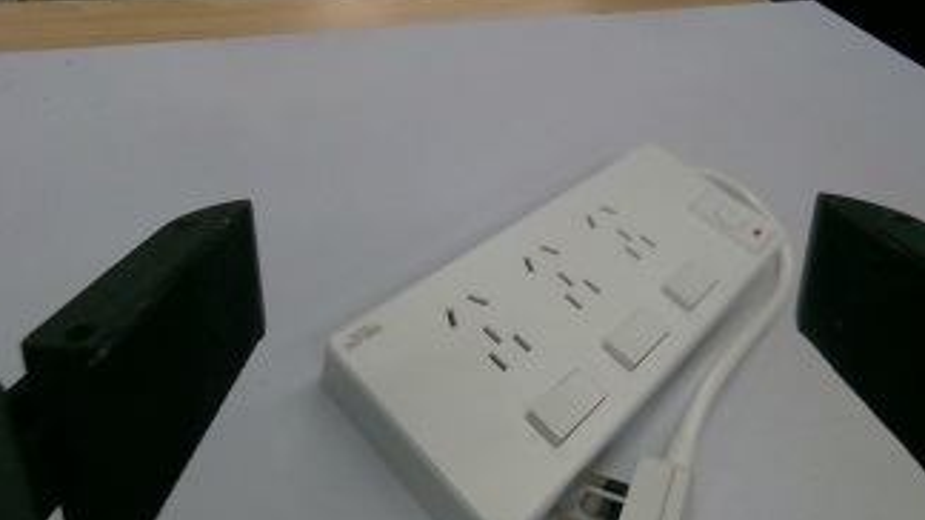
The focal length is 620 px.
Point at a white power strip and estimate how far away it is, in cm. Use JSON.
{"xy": [492, 375], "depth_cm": 21.1}
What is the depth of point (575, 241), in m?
0.268
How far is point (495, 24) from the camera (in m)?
0.465
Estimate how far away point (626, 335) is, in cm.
23.4
